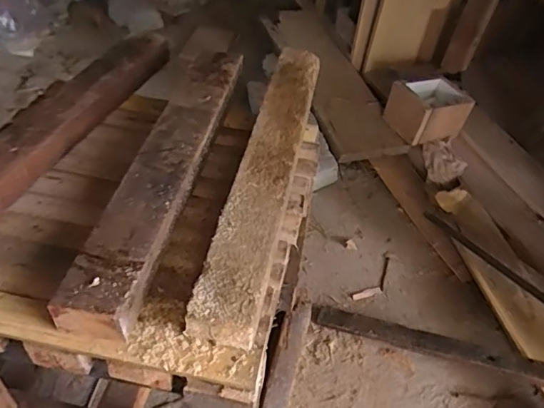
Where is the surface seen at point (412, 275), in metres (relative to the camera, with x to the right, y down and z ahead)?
(0.281, 0.144, 1.000)

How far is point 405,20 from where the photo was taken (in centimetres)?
139.1

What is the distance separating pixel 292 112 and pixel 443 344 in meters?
0.492

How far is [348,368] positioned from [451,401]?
0.172 metres

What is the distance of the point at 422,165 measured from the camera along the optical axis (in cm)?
118.0

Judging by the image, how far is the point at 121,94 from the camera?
63.8cm

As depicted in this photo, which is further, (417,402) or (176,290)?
(417,402)

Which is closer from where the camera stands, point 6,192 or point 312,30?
point 6,192

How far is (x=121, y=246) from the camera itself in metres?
0.436

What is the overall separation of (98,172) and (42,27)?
1148 mm

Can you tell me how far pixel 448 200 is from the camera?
1.095m

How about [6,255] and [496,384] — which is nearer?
[6,255]

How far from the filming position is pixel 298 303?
2.813 feet

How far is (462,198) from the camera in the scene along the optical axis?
110.2cm

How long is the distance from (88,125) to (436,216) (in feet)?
2.137

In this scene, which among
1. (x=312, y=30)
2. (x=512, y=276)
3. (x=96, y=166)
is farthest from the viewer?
(x=312, y=30)

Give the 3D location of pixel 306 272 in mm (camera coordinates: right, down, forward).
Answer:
(67, 134, 969)

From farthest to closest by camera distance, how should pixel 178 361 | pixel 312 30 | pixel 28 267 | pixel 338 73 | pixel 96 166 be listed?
pixel 312 30 > pixel 338 73 > pixel 96 166 > pixel 28 267 > pixel 178 361

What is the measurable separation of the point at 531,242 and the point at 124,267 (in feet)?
2.961

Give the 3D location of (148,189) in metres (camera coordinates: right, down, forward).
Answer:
(-0.121, -0.014, 0.488)

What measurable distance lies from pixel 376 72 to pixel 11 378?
1.157 metres

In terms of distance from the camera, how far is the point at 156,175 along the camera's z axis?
501 mm

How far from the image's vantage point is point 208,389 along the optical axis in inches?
16.36
